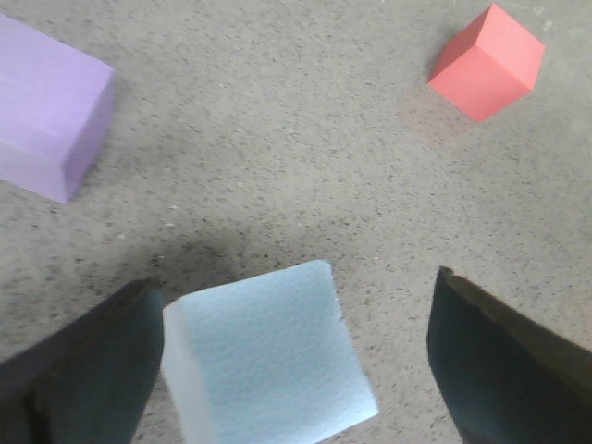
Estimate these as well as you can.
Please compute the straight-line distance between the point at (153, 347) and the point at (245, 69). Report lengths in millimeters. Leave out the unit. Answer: 266
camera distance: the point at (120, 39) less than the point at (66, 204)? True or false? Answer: False
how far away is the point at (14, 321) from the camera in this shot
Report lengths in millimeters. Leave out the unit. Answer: 231
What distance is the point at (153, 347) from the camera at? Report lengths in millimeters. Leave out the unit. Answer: 102
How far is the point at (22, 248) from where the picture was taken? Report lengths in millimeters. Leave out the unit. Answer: 242
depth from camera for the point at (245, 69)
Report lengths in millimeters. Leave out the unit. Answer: 335
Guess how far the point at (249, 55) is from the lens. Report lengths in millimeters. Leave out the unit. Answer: 340
